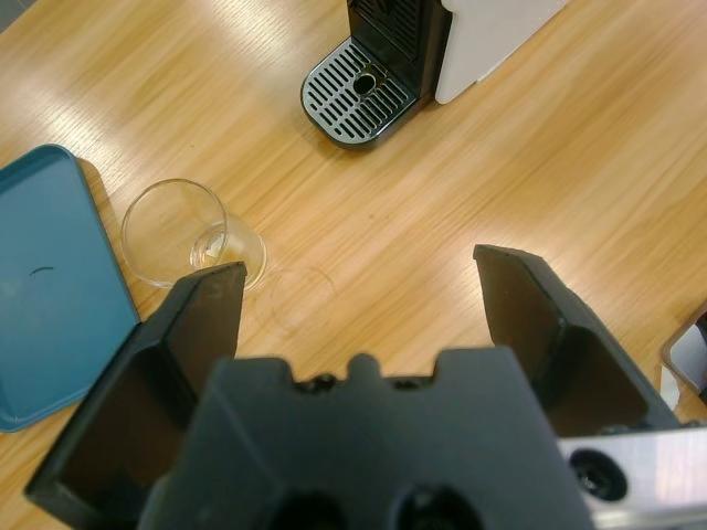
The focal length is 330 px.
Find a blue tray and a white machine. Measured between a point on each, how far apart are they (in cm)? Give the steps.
Blue tray: pixel (67, 309), depth ≈ 28.9 cm
White machine: pixel (411, 52), depth ≈ 23.1 cm
Difference in the image plane ≈ 35.0 cm
Depth difference = 28.9 − 23.1 = 5.8 cm
Straight-line distance = √(difference in the image plane² + depth difference²) = √(35.0² + 5.8²) = 35.5 cm
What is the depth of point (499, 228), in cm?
27.5
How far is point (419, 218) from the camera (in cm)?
28.0
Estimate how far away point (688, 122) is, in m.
0.275
